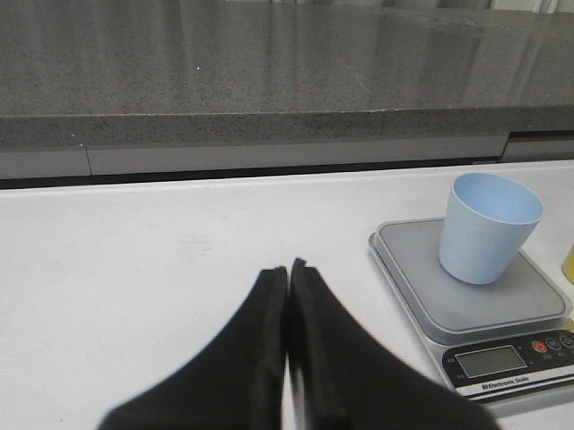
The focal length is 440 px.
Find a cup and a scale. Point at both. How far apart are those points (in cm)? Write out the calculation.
Cup: pixel (493, 230), depth ≈ 36.0 cm
Scale: pixel (497, 339), depth ≈ 37.9 cm
Difference across the image ≈ 9.6 cm
Depth difference = 37.9 - 36.0 = 1.9 cm
Straight-line distance = √(difference across the image² + depth difference²) = √(9.6² + 1.9²) = 9.8 cm
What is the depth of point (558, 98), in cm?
65.3
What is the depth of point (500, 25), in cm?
103.3
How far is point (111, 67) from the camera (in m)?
0.629
